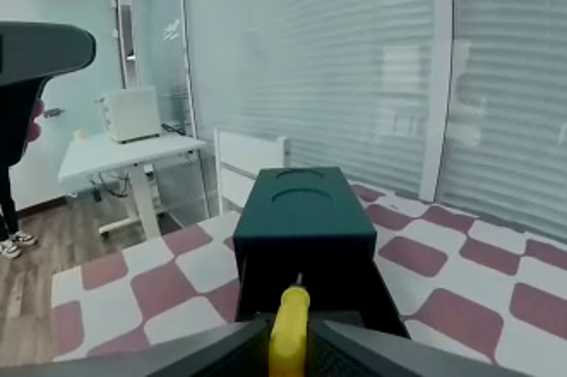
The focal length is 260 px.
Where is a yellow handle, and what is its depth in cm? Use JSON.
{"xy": [290, 333], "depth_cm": 10.3}
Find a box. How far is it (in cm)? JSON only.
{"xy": [302, 216], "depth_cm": 29.1}
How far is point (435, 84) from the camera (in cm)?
39.7
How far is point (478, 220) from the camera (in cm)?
37.9
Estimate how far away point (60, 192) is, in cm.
230.2
